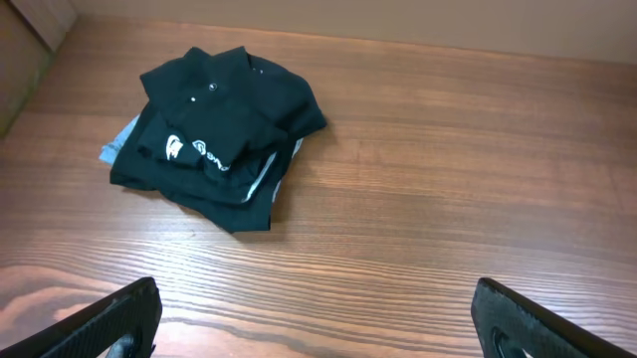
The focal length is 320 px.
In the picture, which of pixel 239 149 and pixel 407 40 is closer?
pixel 239 149

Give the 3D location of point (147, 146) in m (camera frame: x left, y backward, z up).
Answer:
(0.252, -0.473, 0.049)

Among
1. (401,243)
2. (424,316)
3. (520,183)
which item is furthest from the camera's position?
(520,183)

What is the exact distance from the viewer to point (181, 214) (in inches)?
20.41

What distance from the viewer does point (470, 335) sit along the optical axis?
0.46 metres

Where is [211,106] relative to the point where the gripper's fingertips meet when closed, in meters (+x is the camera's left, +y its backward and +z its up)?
(0.147, -0.349, 0.134)

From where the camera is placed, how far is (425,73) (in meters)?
0.69

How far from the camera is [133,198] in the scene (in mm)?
526

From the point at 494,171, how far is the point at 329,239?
13.01 inches

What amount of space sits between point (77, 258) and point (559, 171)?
0.83 meters

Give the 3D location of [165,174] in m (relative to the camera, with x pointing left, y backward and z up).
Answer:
(0.227, -0.477, 0.008)

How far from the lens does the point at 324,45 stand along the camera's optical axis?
0.71 metres

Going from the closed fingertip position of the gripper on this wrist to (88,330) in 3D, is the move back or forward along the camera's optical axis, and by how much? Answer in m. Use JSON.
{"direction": "back", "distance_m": 0.029}

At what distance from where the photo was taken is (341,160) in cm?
57.9

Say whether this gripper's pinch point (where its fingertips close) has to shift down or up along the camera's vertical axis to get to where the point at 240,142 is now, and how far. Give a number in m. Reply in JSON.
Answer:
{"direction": "up", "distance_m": 0.082}

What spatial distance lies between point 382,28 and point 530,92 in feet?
1.13

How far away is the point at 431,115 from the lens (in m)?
0.64

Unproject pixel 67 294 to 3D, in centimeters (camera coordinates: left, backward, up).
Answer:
(35.9, -45.6, -16.4)

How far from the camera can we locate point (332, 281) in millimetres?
483

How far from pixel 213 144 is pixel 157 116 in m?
0.14

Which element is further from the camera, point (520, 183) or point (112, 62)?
point (112, 62)

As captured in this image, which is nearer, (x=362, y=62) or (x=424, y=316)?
(x=424, y=316)

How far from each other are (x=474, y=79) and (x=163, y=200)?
66.0cm

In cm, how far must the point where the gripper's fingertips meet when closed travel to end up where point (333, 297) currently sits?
40.3

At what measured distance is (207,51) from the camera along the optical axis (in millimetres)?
687

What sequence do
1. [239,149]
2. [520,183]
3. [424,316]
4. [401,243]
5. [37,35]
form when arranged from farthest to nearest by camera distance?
[37,35] > [520,183] > [401,243] > [424,316] > [239,149]

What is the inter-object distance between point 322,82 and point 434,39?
28.2 centimetres
